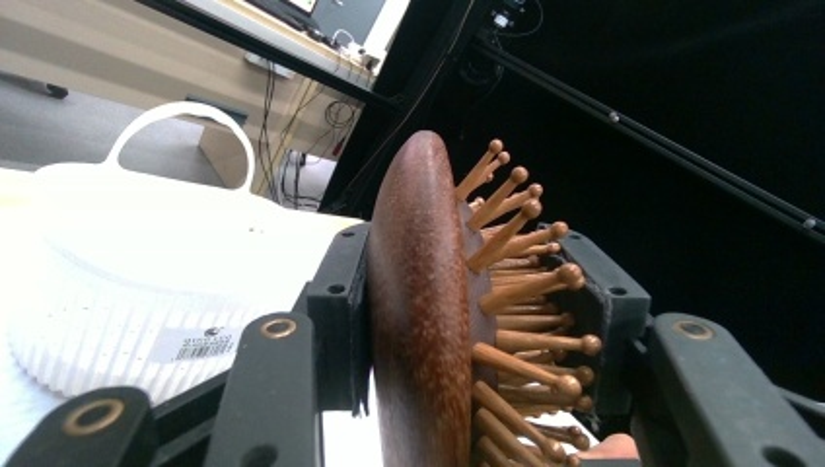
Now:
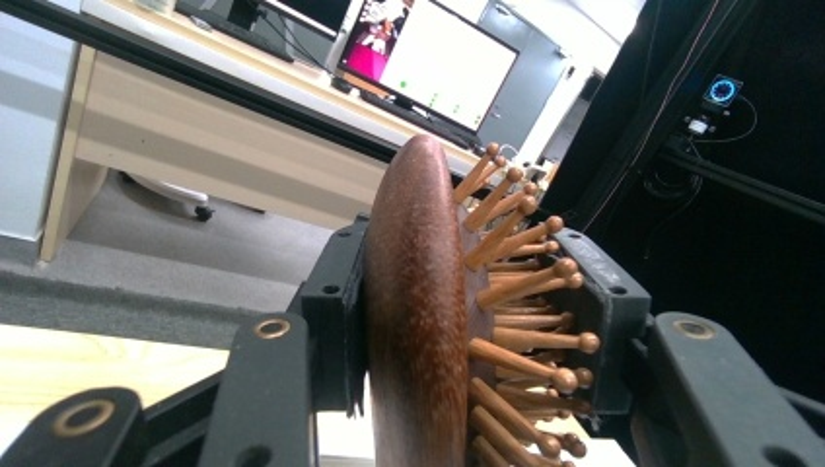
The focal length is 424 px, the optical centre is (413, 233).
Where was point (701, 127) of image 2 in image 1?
[503, 21]
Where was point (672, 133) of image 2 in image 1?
[481, 25]
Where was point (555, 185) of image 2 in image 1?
[385, 70]
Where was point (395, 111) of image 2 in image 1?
out of view
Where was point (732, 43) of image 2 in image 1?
out of view
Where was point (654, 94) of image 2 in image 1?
out of view
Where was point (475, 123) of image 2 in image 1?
[309, 4]
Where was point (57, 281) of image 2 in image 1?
out of view
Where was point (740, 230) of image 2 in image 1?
[525, 111]
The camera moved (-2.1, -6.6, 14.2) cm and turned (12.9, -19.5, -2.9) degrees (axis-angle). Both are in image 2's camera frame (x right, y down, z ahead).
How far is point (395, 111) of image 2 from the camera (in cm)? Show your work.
In image 1: out of view, so can't triangulate
Estimated depth ≈ 146.5 cm
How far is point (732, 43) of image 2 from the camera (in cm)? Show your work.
In image 1: out of view, so can't triangulate
Estimated depth ≈ 116.8 cm
